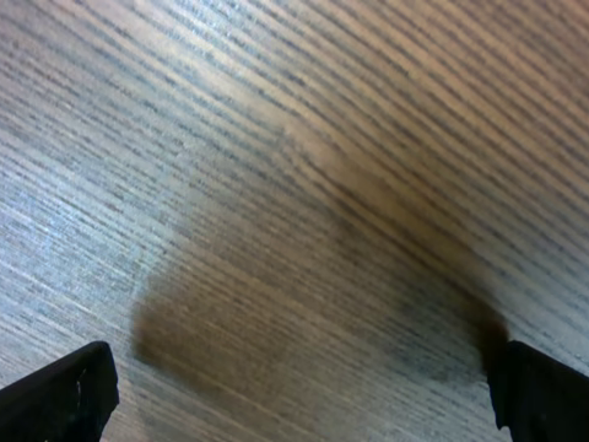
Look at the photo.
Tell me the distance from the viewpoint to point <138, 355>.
It's 0.108 m away.
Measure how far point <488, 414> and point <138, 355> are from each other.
That's roughly 0.094 m.
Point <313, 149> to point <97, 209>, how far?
They're about 0.054 m apart.
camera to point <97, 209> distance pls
I'd say 0.098 m.
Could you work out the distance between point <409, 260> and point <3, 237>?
Just about 0.102 m.
